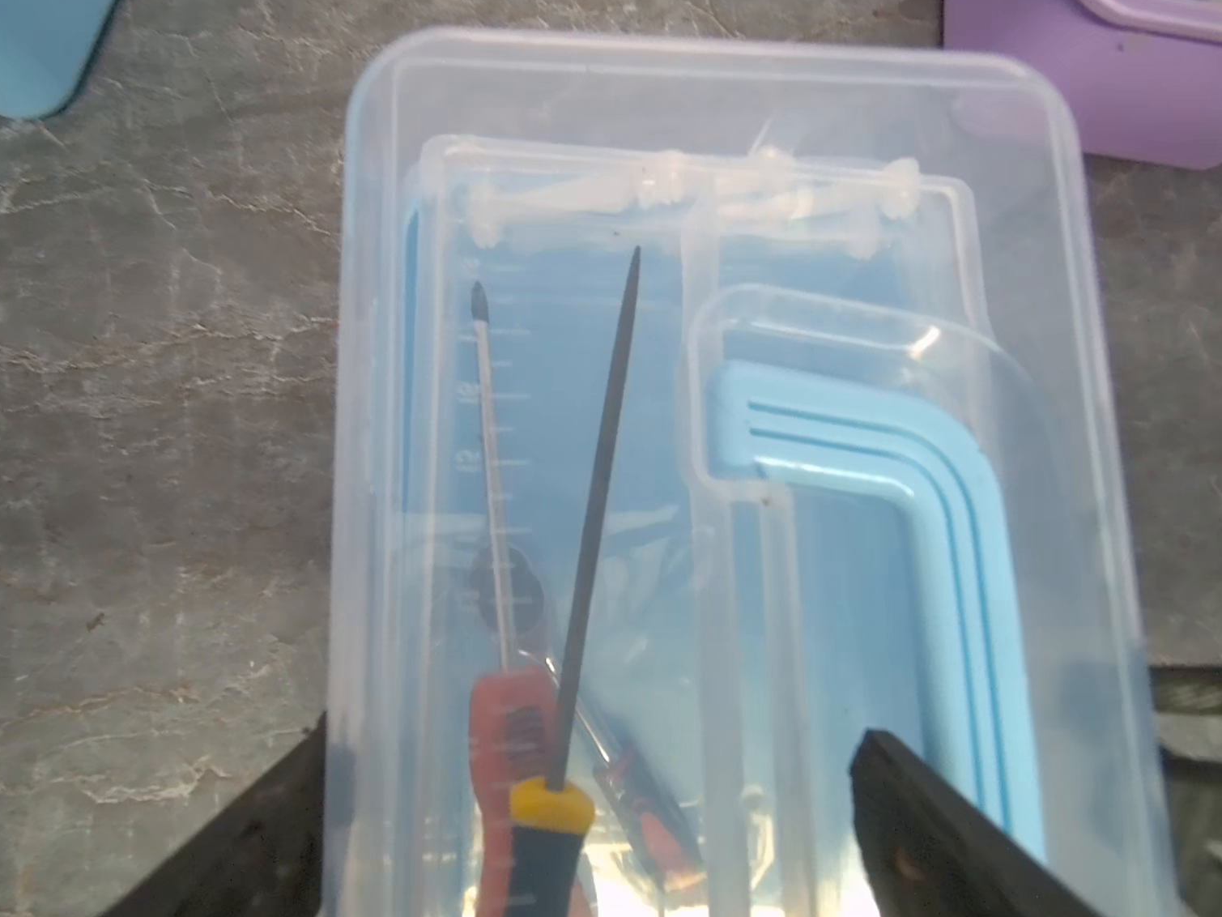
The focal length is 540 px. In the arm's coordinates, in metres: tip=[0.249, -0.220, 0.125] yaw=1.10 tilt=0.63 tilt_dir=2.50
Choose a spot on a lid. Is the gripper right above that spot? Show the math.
Lid: at (1217, 13)
Going straight down, the gripper lands at: (545, 647)
Gap right in the image ≈ 0.215 m
Gap up in the image ≈ 0.197 m
Image right, in the arm's axes = (cos(yaw), sin(yaw)) = (cos(1.10), sin(1.10)) = (0.454, 0.891)
Image up, in the arm's axes = (-sin(yaw), cos(yaw)) = (-0.891, 0.454)
Move = gap right * image right + gap up * image up = 0.215 * (0.454, 0.891) + 0.197 * (-0.891, 0.454) = (-0.078, 0.281) m
Target = tip + move = (0.249, -0.220) + (-0.078, 0.281) = (0.171, 0.061) m
Distance to move = sqrt((-0.078)^2 + 0.281^2) = 0.292 m
Lined up (within 0.02 m)? 0.292 >= 0.02, so no
